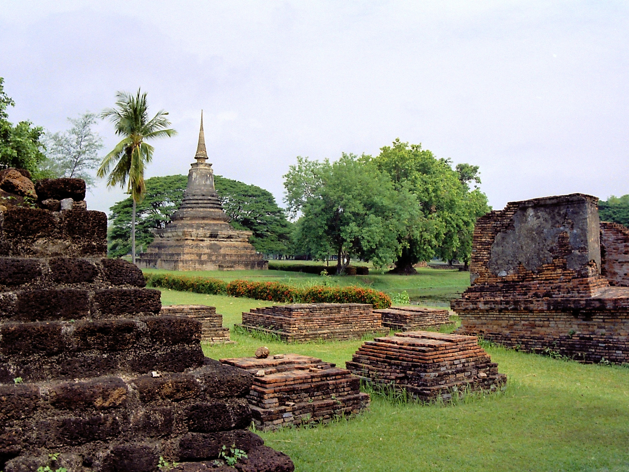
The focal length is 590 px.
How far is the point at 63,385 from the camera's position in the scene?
10.0ft

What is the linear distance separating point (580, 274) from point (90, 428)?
889 cm

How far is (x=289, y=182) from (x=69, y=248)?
31018 mm

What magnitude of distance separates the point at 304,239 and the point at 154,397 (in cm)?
2977

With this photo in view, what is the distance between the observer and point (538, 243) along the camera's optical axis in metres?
10.6

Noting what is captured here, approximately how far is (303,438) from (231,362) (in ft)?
5.18

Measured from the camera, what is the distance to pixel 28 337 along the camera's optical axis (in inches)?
120

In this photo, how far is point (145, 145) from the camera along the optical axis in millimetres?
26985

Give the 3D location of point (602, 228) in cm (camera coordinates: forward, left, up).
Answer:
(1168, -562, 15)

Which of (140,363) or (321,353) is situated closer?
(140,363)

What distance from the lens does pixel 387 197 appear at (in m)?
32.1

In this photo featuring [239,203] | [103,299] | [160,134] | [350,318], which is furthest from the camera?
[239,203]

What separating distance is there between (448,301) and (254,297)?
8.26 metres

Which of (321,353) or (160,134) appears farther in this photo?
(160,134)

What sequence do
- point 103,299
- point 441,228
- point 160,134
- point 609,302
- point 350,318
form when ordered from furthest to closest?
1. point 441,228
2. point 160,134
3. point 350,318
4. point 609,302
5. point 103,299

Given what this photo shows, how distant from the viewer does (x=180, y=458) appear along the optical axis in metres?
3.27

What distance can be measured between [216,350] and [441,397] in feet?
15.3

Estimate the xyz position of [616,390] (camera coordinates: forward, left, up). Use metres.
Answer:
(7.48, -3.79, -1.93)

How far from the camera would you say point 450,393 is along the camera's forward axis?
22.2 feet

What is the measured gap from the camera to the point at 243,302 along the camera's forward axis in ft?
60.5

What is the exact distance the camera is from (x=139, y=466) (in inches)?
123

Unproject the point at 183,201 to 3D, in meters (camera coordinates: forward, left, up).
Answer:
(37.14, 8.22, 2.15)

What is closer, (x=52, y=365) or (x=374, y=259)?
(x=52, y=365)
